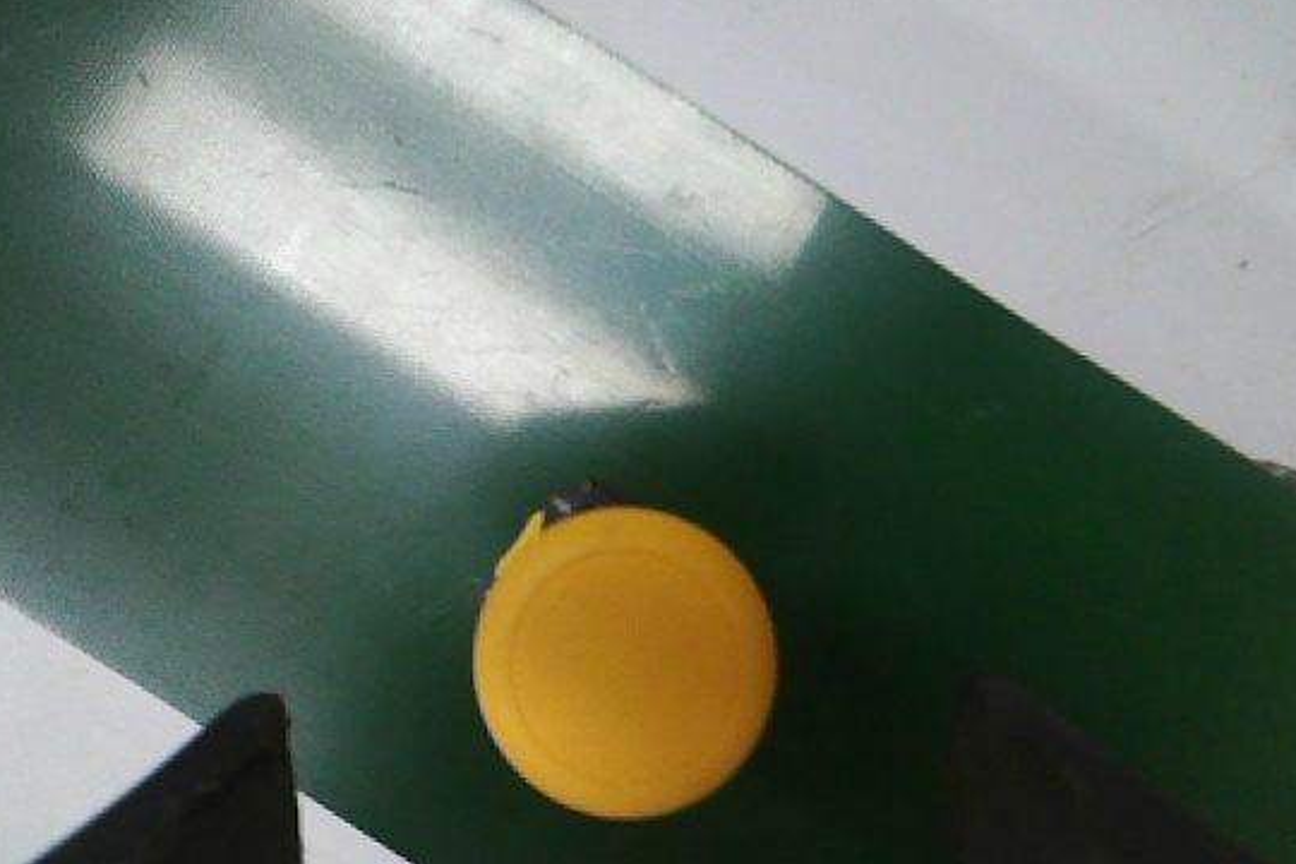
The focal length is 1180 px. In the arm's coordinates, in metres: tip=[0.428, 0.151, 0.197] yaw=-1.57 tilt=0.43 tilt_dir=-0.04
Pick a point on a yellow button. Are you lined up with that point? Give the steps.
Yellow button: pixel (627, 663)
Going straight down, the gripper lands at: (640, 728)
Offset right in the picture ≈ -0.001 m
Offset up in the picture ≈ 0.007 m
Picture right, in the arm's axes = (cos(yaw), sin(yaw)) = (cos(-1.57), sin(-1.57)) = (0.001, -1.000)
Picture up, in the arm's axes = (-sin(yaw), cos(yaw)) = (1.000, 0.001)
Move = offset right * picture right + offset up * picture up = -0.001 * (0.001, -1.000) + 0.007 * (1.000, 0.001) = (0.007, 0.001) m
Target = tip + move = (0.428, 0.151) + (0.007, 0.001) = (0.435, 0.152) m
Distance to move = sqrt(0.007^2 + 0.001^2) = 0.007 m
Lined up (within 0.02 m)? 0.007 < 0.02, so yes
